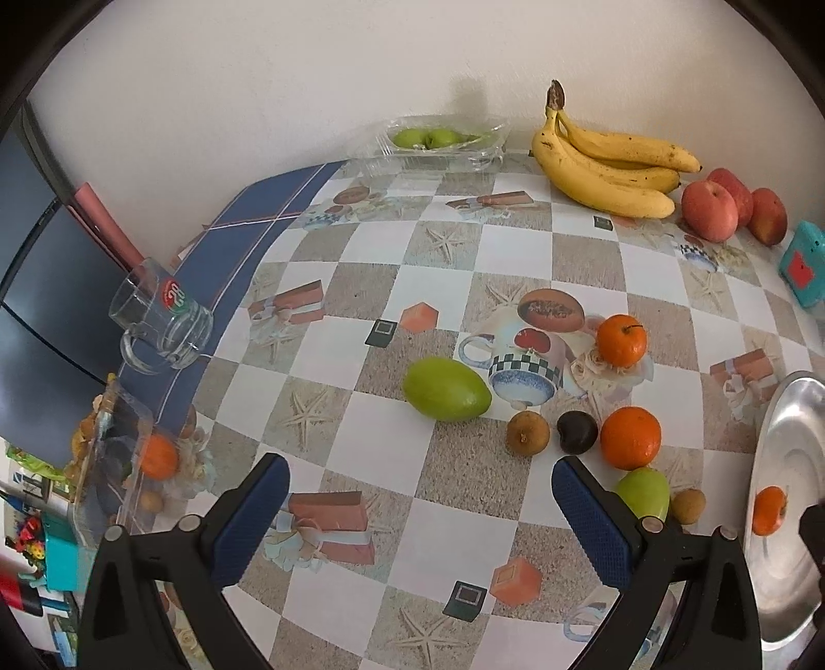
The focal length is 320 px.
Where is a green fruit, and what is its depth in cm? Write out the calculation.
Position in the image: (439, 387)
Edge pixels: (406, 374), (489, 407)
Size in the image = √((489 - 406)² + (407 - 374)²) = 89 px
Physical size ≈ 5.4 cm
Depth = focal length · physical size / size in the image = 320 · 5.4 / 89 = 19.4 cm
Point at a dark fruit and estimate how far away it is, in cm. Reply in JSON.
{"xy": [577, 429], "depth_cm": 16.8}
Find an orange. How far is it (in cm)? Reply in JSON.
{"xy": [631, 431], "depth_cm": 14.5}
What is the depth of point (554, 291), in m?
0.233
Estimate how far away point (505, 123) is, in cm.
30.3
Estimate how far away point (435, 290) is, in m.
0.258
